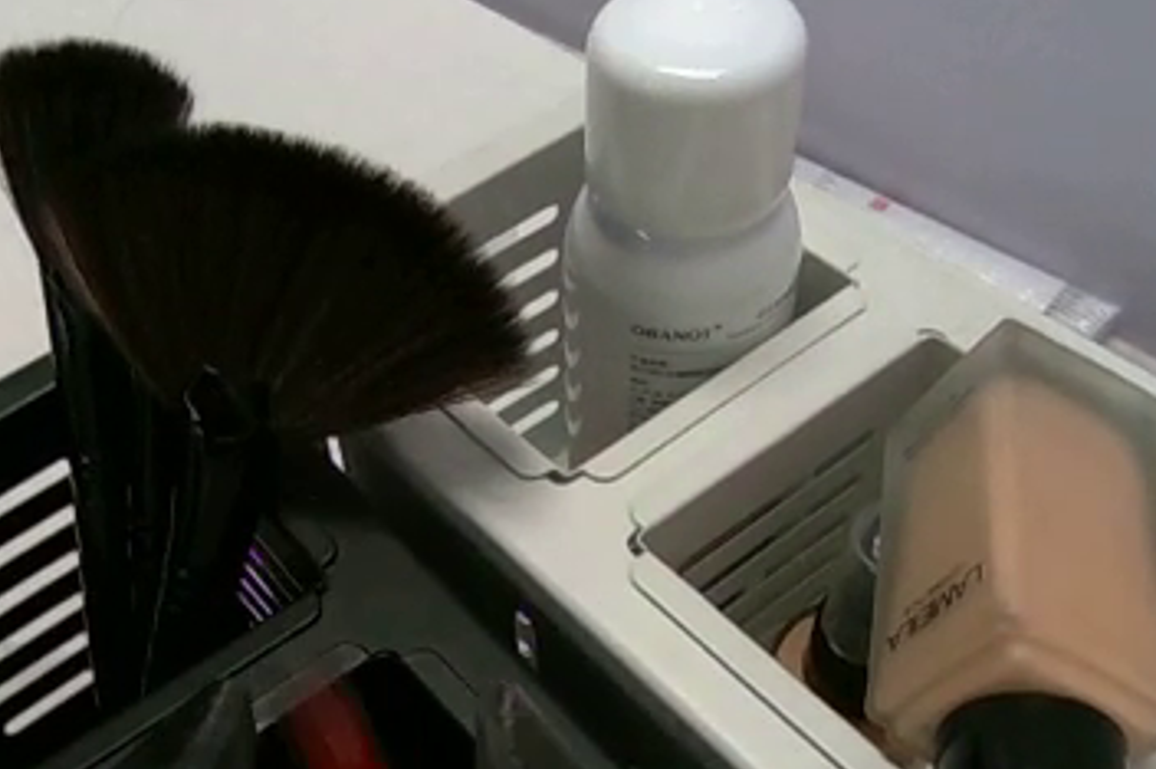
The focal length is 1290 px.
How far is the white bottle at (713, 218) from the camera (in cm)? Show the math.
Physical size ≈ 3.9 cm
Endpoints: (574, 214), (797, 221)
Apparent size = √((797 − 574)² + (221 − 214)²) = 223 px
Distance = focal length × physical size ÷ apparent size = 1290 × 3.9 ÷ 223 = 22.6 cm
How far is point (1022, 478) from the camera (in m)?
0.185
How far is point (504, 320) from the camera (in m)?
0.205
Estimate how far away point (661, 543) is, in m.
0.219
